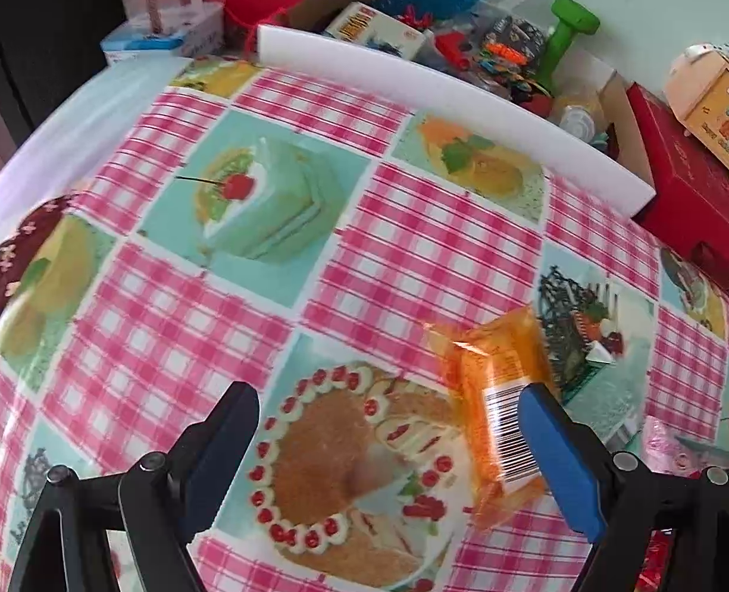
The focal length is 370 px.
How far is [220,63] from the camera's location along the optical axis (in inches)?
9.67

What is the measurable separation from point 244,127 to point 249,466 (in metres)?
0.209

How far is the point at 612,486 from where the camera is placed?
0.060 m

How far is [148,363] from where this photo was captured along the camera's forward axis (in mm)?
162

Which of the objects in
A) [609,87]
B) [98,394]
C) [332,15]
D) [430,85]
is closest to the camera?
[98,394]

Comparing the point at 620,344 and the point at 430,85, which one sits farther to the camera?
the point at 430,85

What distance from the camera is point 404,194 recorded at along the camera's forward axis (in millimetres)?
222

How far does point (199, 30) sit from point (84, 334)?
1.249 ft

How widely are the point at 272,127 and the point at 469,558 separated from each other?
11.26 inches

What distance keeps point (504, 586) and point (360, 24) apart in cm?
50.6

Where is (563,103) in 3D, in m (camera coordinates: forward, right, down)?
(0.332, 0.226, -0.221)

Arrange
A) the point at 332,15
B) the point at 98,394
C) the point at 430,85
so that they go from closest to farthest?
the point at 98,394, the point at 430,85, the point at 332,15

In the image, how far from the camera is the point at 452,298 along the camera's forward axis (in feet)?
0.670

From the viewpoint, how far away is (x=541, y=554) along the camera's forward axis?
0.149 meters

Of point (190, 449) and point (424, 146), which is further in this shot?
point (424, 146)

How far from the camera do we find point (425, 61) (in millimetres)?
370

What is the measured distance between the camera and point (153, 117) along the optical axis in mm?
218

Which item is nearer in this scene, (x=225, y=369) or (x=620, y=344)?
(x=225, y=369)

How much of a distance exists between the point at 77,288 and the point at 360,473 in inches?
7.53

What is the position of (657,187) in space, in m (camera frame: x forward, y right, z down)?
(0.299, 0.327, -0.121)

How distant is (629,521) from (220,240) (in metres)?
0.214

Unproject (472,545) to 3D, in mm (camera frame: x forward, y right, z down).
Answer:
(149, 53, 128)

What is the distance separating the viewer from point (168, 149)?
21.0 centimetres
